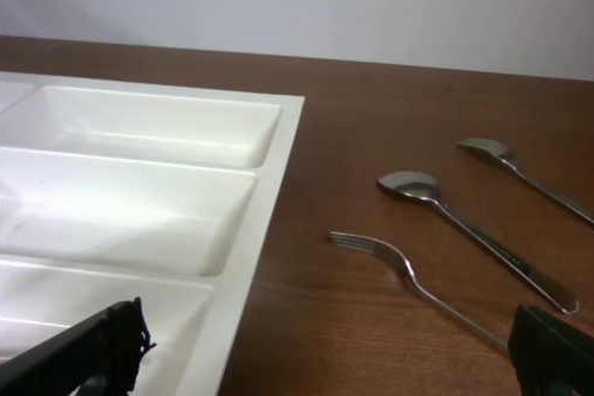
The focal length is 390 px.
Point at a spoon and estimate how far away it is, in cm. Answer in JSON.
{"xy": [411, 184], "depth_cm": 35.4}
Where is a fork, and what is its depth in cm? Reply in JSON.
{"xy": [489, 148], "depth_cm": 40.3}
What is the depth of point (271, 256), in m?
0.30
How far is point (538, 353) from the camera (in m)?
0.08
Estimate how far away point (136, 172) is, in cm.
30.3
